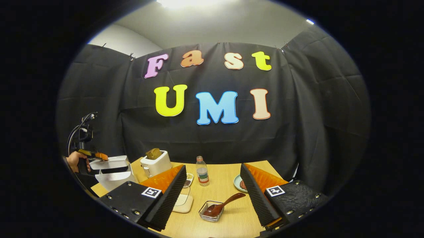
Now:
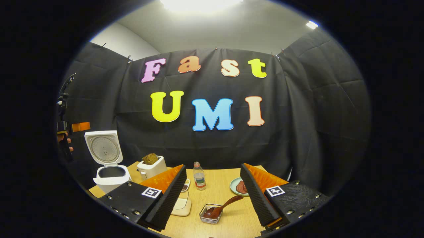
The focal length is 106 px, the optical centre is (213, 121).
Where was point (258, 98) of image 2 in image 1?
[264, 90]
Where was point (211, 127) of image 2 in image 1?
[216, 121]
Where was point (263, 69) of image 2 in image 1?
[268, 62]
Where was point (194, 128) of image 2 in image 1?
[198, 122]
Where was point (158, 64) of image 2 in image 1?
[161, 60]
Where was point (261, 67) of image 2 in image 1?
[266, 60]
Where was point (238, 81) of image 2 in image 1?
[242, 74]
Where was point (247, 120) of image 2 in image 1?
[253, 113]
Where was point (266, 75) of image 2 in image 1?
[271, 68]
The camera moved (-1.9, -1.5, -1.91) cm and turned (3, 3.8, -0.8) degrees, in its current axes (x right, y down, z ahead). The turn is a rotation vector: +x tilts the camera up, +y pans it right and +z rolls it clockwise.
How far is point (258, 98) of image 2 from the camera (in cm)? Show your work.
In image 1: (264, 90)
Lens distortion: too large to triangulate
Depth by eye: about 89.9 cm
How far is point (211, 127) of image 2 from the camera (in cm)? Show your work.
In image 1: (216, 121)
Lens distortion: small
With the camera's turn undone = (216, 121) rotated by (-3, -3.8, 0.8) degrees = (209, 127)
Parallax in x = 209 - 211 = -2 px, too small to triangulate
Depth by eye: about 86.9 cm
